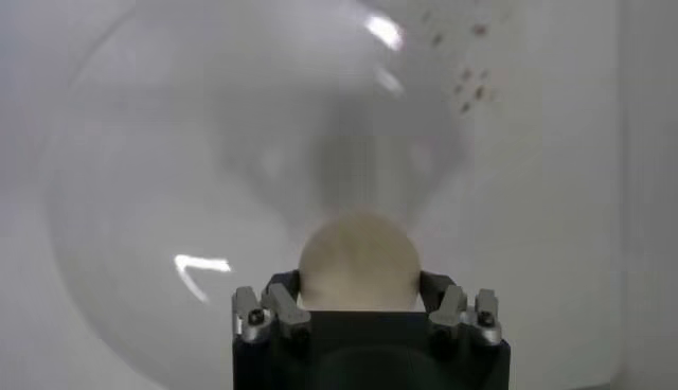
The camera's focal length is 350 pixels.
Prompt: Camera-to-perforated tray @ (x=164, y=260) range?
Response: I can't find the perforated tray in this picture.

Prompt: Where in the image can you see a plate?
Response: (x=159, y=191)

